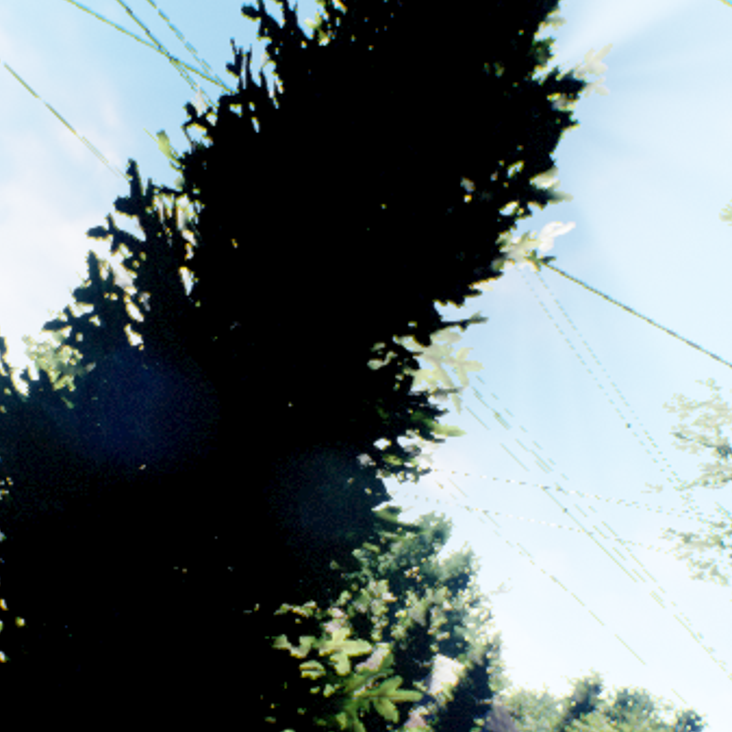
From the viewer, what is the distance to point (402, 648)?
1453 inches

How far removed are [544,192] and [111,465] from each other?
426 cm

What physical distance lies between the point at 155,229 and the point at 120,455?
6.13 feet

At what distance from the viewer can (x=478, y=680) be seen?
132 feet

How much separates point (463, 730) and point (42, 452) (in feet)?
133

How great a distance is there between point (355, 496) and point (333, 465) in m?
0.26

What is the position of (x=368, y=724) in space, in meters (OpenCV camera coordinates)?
(0.04, 18.86, 34.74)

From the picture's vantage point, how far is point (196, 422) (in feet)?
16.3

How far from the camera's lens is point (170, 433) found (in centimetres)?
523

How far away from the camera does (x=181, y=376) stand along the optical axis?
485cm

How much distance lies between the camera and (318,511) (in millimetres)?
4961

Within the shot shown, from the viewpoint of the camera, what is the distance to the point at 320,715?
428 cm

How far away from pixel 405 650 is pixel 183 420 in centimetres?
3448

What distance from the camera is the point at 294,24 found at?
262 inches

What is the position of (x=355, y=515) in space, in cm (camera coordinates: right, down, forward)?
(-10, 107, 482)

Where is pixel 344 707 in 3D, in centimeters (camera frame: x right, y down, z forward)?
(-15, 222, 428)

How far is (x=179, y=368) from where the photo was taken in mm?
4777
